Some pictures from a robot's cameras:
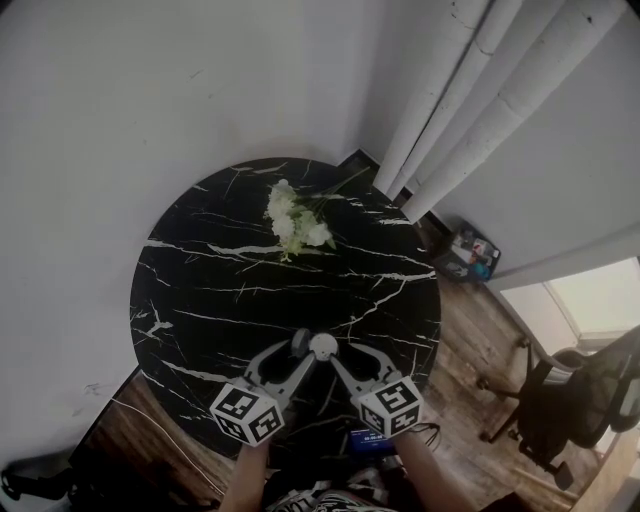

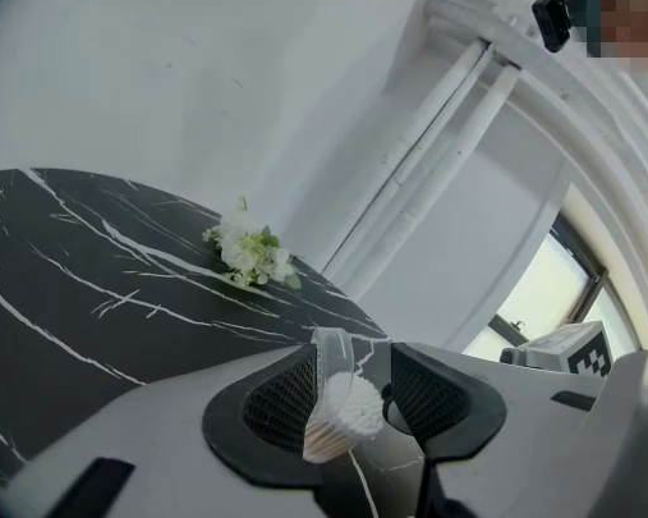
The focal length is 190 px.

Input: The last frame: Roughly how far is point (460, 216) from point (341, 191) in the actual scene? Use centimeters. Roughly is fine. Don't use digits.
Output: Fifty-six centimetres.
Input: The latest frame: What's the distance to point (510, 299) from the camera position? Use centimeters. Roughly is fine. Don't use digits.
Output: Ninety-one centimetres.
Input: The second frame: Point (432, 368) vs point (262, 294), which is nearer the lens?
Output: Point (432, 368).
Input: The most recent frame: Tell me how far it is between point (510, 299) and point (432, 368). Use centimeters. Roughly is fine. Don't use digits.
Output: One hundred forty-five centimetres.
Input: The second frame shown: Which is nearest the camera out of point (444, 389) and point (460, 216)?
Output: Point (444, 389).
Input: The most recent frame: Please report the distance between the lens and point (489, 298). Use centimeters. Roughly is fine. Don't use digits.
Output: Seventy-two centimetres.
